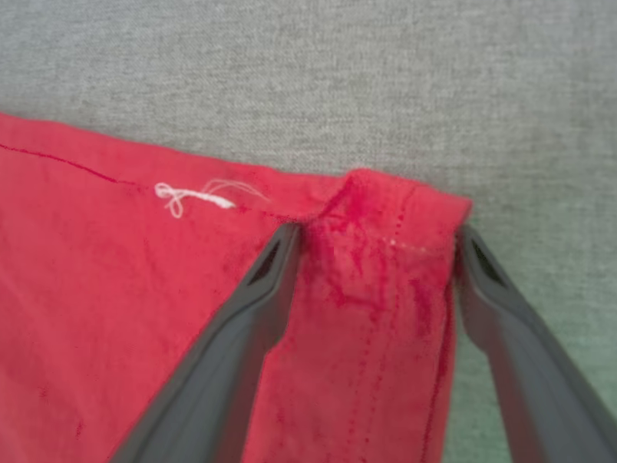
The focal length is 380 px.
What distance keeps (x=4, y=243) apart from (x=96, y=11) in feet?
0.29

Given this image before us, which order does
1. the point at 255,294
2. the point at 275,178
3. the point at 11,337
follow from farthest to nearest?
the point at 11,337, the point at 275,178, the point at 255,294

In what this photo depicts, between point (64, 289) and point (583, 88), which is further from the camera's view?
point (64, 289)

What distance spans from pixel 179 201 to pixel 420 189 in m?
0.07

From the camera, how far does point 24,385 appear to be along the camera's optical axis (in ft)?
0.43

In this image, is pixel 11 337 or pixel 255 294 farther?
pixel 11 337

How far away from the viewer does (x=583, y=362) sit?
81 millimetres

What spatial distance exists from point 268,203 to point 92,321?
0.07 meters

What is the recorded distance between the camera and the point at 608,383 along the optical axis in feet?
0.26

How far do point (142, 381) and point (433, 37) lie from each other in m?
0.13

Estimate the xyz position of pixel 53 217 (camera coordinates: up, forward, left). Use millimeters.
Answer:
(5, 135, 83)

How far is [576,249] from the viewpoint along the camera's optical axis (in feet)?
0.28

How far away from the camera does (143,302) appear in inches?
4.73

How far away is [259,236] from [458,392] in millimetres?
67

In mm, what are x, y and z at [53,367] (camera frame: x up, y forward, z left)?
(-41, 127, 78)

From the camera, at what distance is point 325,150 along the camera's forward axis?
0.11 metres

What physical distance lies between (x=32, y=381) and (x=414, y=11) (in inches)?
6.39

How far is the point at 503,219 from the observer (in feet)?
0.29

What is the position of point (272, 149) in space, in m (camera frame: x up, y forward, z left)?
(0.024, 0.113, 0.010)

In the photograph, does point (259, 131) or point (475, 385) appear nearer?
point (475, 385)

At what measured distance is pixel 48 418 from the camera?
125 millimetres

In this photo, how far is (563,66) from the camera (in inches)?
3.48

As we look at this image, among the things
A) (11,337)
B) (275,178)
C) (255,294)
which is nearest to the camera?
(255,294)
